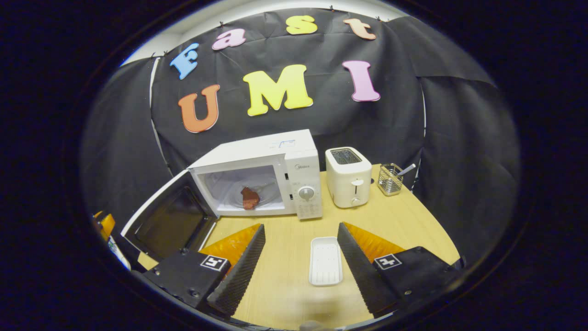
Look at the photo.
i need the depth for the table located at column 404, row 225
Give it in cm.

Approximately 32.2 cm

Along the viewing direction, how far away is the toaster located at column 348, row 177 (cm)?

Approximately 40.7 cm

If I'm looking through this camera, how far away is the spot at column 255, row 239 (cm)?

Approximately 10.9 cm

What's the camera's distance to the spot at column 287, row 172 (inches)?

Approximately 14.6 in

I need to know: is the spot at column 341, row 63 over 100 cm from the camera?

No

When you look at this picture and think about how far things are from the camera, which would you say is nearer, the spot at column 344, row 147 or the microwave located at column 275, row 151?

The microwave located at column 275, row 151

